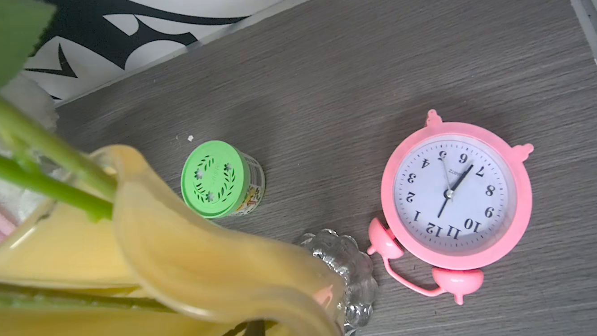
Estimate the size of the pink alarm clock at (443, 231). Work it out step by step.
Real size ≈ 13.8 cm
Opposite edges: (421, 293), (481, 128)
Size in the image = √((481 − 421)² + (293 − 128)²) = 176 px
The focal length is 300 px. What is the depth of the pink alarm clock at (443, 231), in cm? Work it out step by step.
Distance = focal length × real size / size in the image = 300 × 13.8 / 176 = 23.5 cm
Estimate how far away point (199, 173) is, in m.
0.283
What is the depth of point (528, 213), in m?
0.211
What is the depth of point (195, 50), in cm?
38.0
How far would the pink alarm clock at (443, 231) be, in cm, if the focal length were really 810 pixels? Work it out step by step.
Distance = focal length × real size / size in the image = 810 × 13.8 / 176 = 63.5 cm
